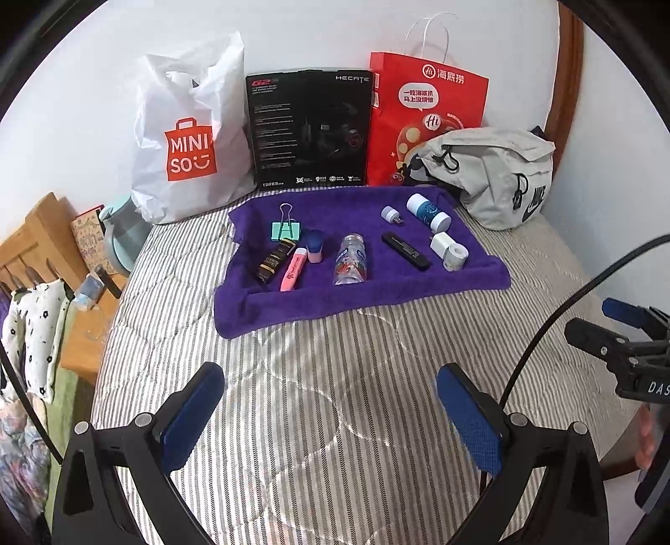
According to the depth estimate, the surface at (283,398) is 238 millimetres from the camera.
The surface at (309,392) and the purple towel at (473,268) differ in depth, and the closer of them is the surface at (309,392).
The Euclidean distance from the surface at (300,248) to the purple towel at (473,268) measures 232 millimetres.
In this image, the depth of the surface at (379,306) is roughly 306 millimetres.
